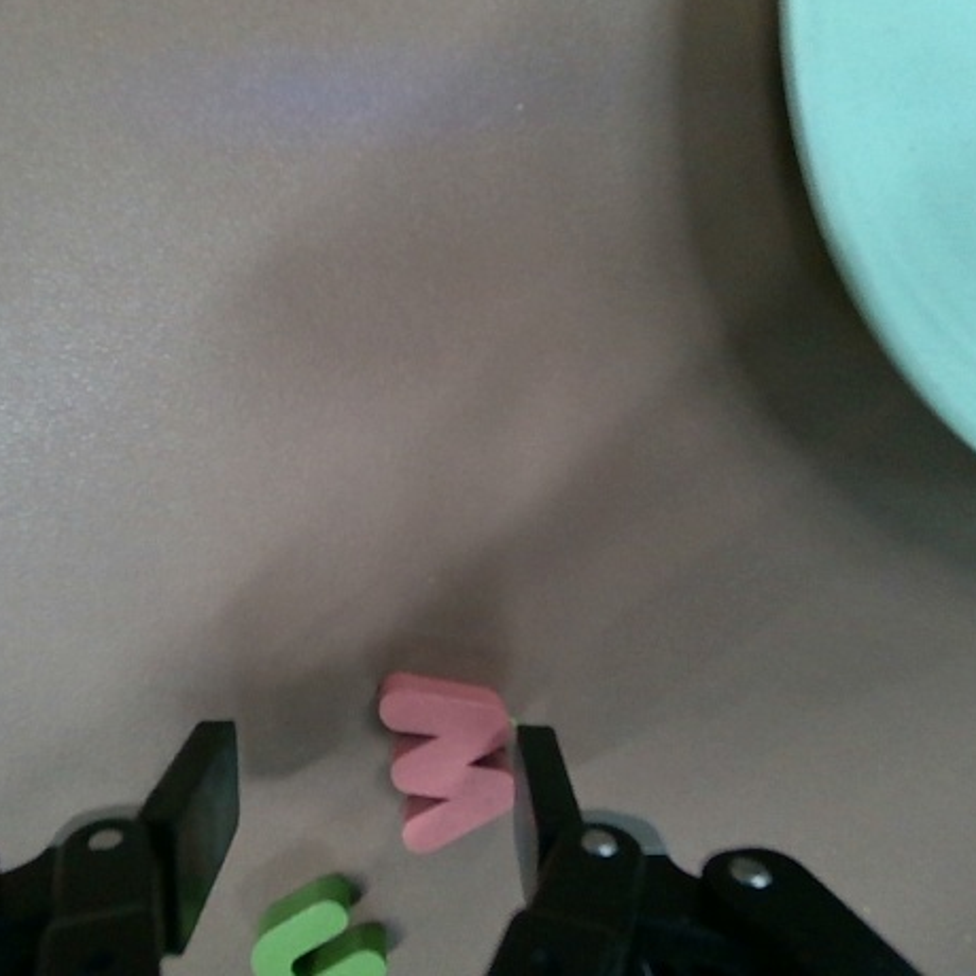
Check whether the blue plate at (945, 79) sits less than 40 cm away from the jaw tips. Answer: Yes
